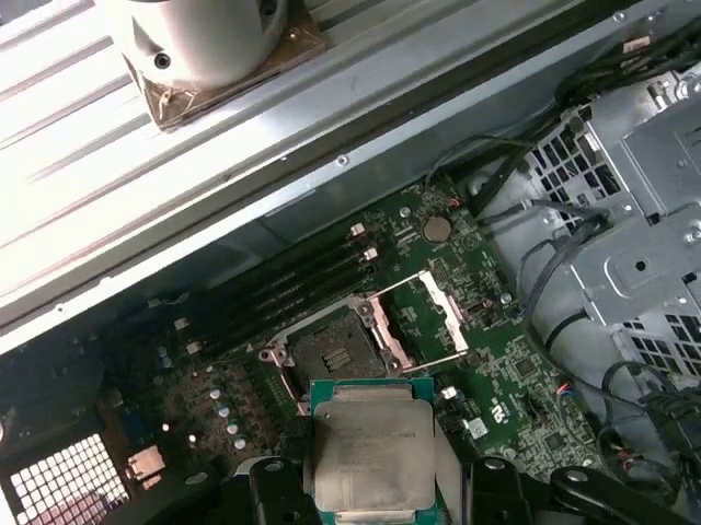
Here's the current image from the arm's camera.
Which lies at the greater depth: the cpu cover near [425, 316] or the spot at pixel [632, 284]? The cpu cover near [425, 316]
